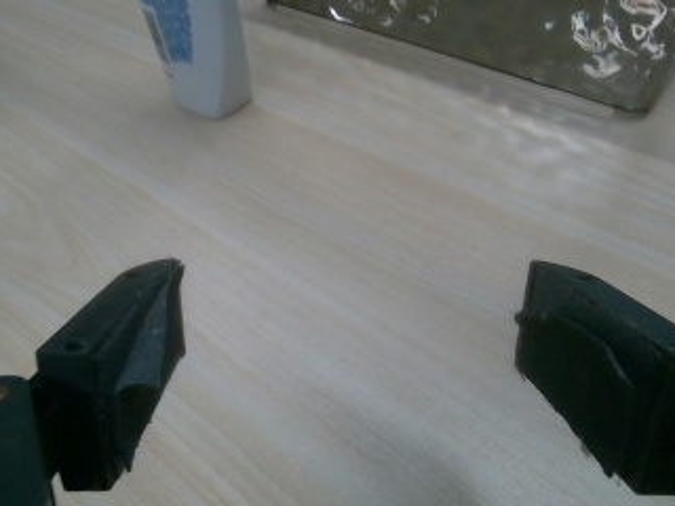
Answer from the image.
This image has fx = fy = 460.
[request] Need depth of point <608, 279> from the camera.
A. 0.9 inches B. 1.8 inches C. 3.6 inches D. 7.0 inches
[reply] D. 7.0 inches
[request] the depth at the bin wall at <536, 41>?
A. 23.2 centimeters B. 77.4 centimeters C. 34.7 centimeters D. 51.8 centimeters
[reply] A. 23.2 centimeters
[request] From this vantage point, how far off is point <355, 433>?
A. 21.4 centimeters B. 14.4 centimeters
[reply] B. 14.4 centimeters
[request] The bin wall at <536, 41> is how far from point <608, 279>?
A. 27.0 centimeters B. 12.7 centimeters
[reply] B. 12.7 centimeters
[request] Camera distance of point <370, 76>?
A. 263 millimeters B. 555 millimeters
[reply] A. 263 millimeters
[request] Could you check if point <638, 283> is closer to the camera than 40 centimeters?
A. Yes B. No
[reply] A. Yes
